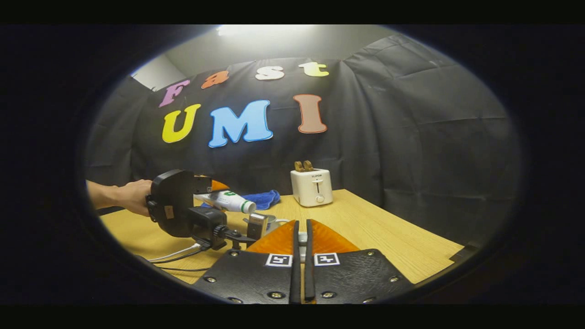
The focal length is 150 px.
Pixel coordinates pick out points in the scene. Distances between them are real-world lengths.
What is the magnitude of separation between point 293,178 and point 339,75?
0.847 meters

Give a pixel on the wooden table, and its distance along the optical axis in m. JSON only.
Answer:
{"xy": [388, 233], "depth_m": 0.240}

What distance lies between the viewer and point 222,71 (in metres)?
0.783

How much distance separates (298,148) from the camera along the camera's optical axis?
74.6cm

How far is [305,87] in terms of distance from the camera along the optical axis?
29.89 inches

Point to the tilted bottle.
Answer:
(231, 201)

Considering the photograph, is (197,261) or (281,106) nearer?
(197,261)

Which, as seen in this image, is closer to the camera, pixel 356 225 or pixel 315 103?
pixel 356 225

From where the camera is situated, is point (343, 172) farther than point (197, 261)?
Yes

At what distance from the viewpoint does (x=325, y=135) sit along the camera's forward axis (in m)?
0.753

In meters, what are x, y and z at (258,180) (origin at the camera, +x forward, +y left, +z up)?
(0.745, 0.185, -0.074)

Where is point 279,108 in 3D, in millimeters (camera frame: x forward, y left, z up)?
(737, 78, 371)

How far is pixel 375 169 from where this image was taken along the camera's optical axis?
0.640 m

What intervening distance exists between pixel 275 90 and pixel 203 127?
505 mm

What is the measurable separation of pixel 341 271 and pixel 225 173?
2.578 feet

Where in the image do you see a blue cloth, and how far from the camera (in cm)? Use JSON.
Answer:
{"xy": [265, 198], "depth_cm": 59.9}

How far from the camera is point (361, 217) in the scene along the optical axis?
0.358 meters

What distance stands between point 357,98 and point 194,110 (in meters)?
1.021

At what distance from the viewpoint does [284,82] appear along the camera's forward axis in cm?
76.5

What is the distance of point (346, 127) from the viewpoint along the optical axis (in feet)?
2.398

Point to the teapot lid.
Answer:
[301, 237]

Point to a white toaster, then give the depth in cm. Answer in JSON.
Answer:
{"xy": [312, 186], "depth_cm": 50.6}
